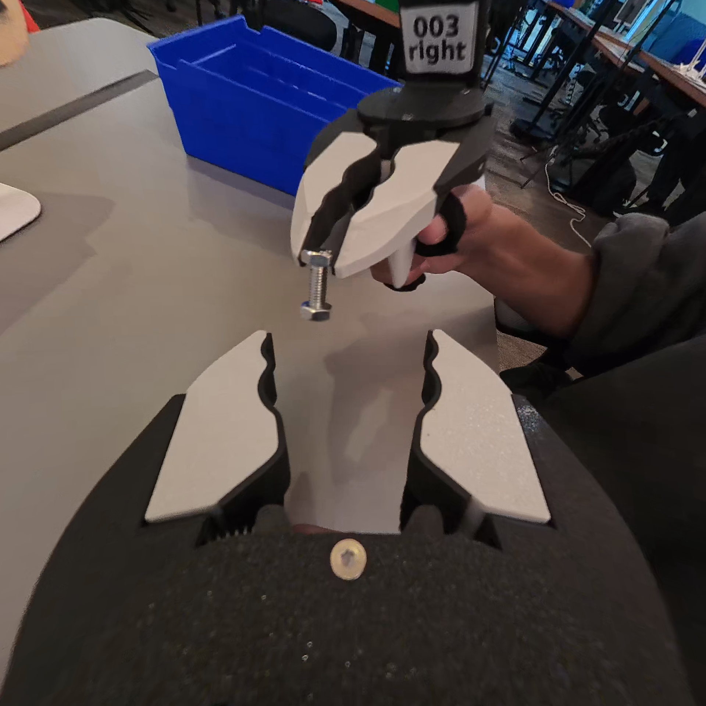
Tell me the distance from the viewpoint to the silver hex nut located at (x=317, y=312). In inches, please.
=> 5.0 inches
farther from camera: the bolt located at (x=319, y=282) or the grey table located at (x=114, y=305)?
=> The grey table
Report the depth value at the blue bin located at (x=260, y=102). In inches, please.
=> 12.1 inches
am i right that the point at (x=509, y=3) is further from camera than the point at (x=454, y=434)
=> Yes
Between the point at (x=659, y=415) and the point at (x=492, y=193), which is at greater depth?
=> The point at (x=492, y=193)
Estimate the camera's range to the point at (x=320, y=267). In inches, please.
=> 4.7 inches
